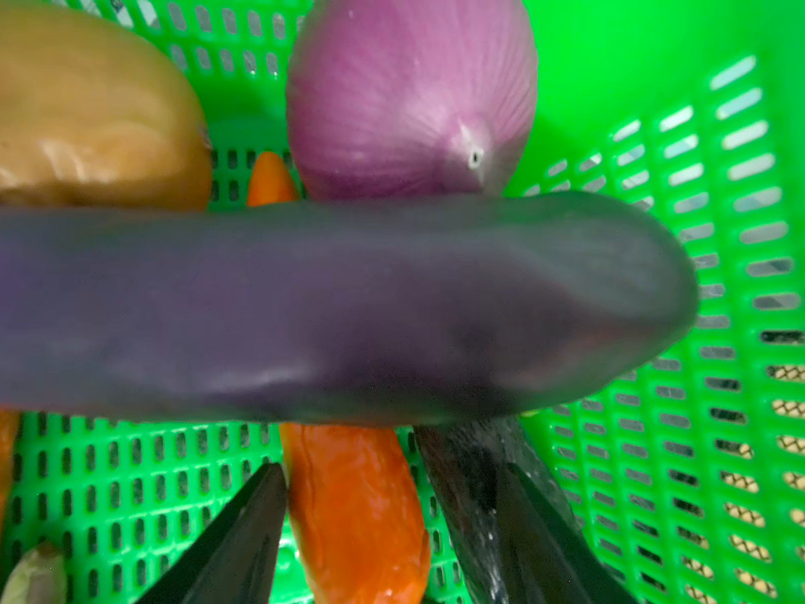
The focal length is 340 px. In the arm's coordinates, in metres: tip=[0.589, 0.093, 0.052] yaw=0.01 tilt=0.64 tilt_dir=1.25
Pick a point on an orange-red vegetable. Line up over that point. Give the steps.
Orange-red vegetable: at (357, 512)
Where the gripper would land: (383, 486)
Error right in the picture ≈ -0.008 m
Error up in the picture ≈ -0.002 m
Picture right, in the arm's axes = (cos(yaw), sin(yaw)) = (cos(0.01), sin(0.01)) = (1.000, 0.010)
Picture up, in the arm's axes = (-sin(yaw), cos(yaw)) = (-0.010, 1.000)
Move = error right × picture right + error up × picture up = -0.008 × (1.000, 0.010) + (-0.002) × (-0.010, 1.000) = (-0.008, -0.002) m
Goal = tip + move = (0.589, 0.093) + (-0.008, -0.002) = (0.581, 0.091) m
Length of the move = √((-0.008)² + (-0.002)²) = 0.008 m
Lined up already (within 0.02 m)? 0.008 < 0.02, so yes
